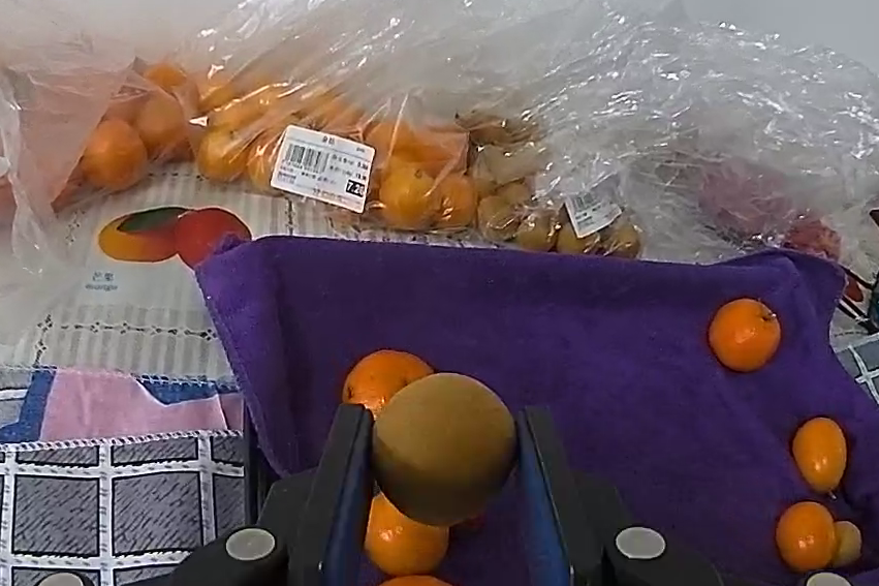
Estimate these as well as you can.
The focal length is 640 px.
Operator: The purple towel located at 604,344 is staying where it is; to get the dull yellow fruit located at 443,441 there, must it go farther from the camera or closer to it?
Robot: farther
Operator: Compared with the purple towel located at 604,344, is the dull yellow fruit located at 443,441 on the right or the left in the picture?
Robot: left
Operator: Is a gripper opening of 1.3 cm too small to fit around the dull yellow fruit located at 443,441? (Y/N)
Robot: Y
